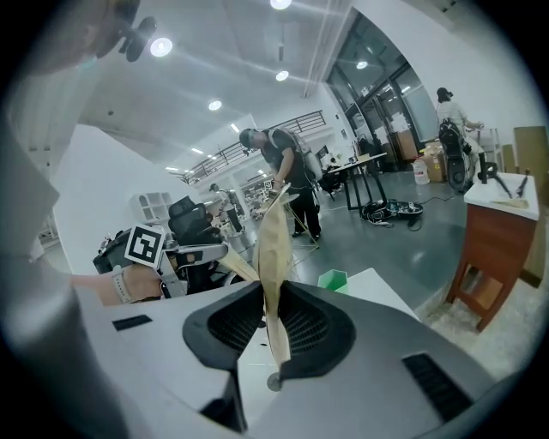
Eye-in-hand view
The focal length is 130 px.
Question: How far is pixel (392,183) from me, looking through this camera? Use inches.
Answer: 93.5 inches

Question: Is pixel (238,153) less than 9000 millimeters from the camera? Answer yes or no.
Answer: Yes

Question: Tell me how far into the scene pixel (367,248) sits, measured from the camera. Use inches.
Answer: 42.4 inches

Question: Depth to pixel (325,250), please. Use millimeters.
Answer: 1373 millimeters

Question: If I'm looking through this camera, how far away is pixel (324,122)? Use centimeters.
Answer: 519.8 centimeters

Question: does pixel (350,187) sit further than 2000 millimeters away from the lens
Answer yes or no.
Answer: Yes

